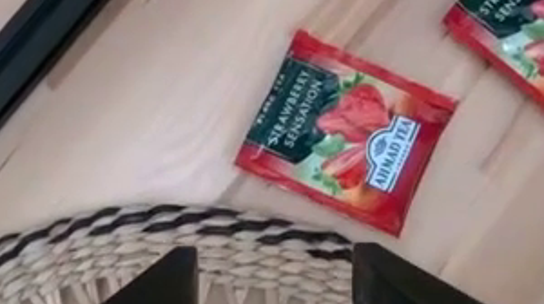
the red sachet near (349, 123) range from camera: 0.247 metres
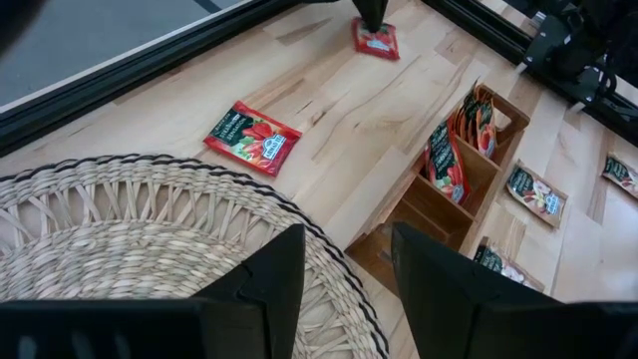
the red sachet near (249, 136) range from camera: 0.314 metres
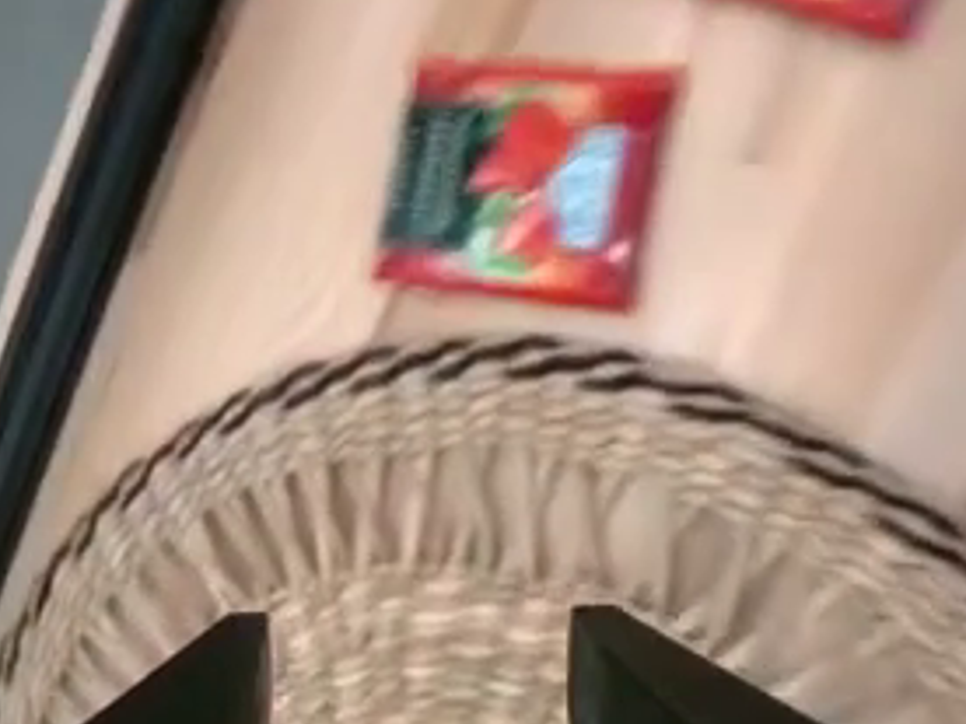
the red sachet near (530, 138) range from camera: 0.306 metres
